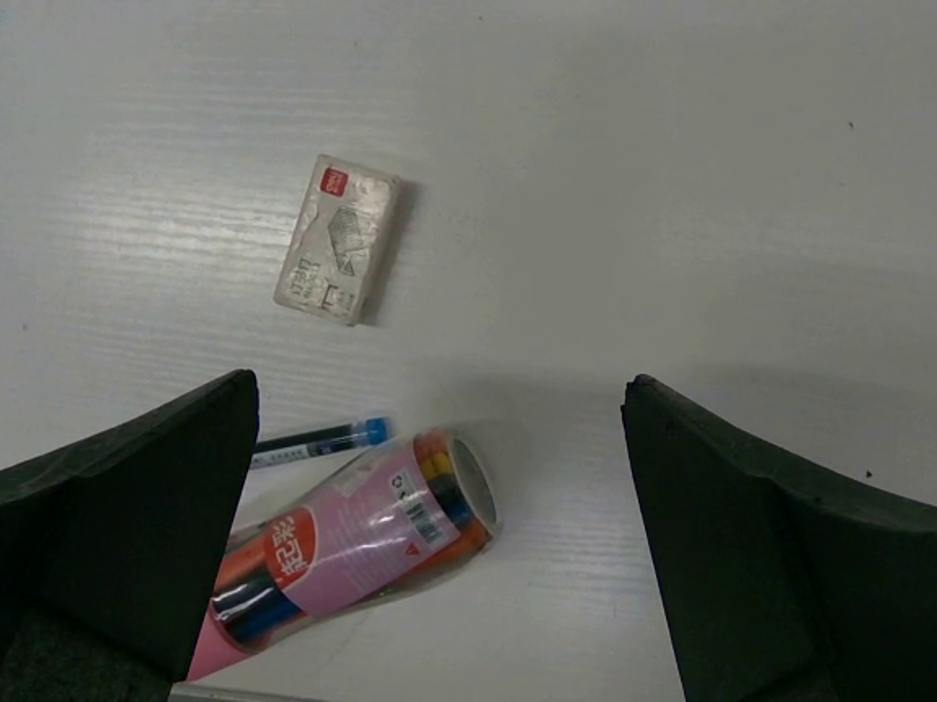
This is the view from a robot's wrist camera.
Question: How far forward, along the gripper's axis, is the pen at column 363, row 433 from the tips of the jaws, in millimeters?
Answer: 32 mm

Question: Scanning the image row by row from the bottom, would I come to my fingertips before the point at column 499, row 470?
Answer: No

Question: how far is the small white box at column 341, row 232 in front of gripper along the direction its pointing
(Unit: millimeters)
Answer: 79 mm

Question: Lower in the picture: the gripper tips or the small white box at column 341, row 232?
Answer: The gripper tips

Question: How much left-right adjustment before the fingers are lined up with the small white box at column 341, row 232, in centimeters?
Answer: Left 3.6 cm

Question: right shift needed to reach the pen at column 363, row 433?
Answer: No

